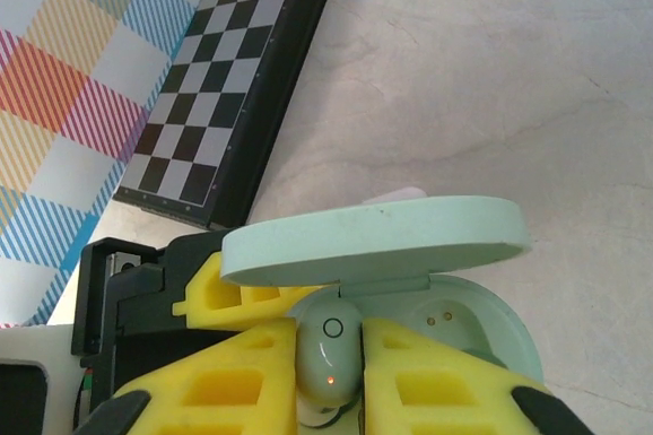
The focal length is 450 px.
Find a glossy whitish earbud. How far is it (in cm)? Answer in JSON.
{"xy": [330, 345], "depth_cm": 7.9}
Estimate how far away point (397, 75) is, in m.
0.39
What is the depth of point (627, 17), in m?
0.30
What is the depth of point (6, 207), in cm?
56.2
